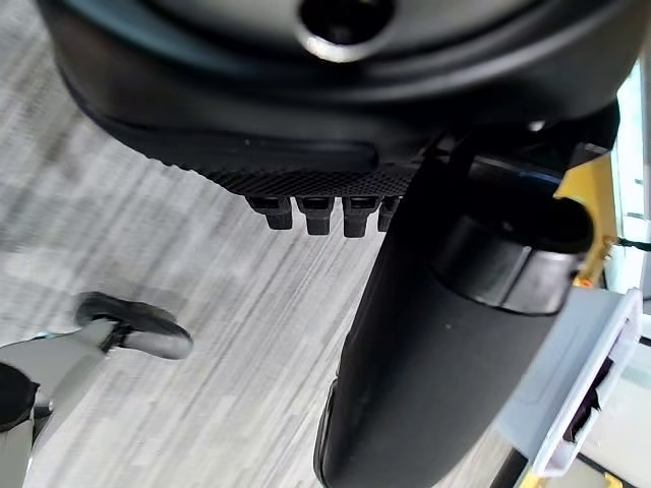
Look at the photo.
The depth of the surface at (x=95, y=365) exceeds that of the surface at (x=475, y=320) by 32.2 cm.
The depth of the surface at (x=246, y=471) exceeds that of the surface at (x=41, y=41) by 49.5 cm.
The depth of the surface at (x=198, y=234) exceeds that of the surface at (x=433, y=369) by 53.6 cm.
Measured point to point, the surface at (x=475, y=320) and the surface at (x=198, y=234) are 62.7 cm apart.
distance from the surface at (x=433, y=369) to the surface at (x=95, y=365) is roughly 46.7 cm
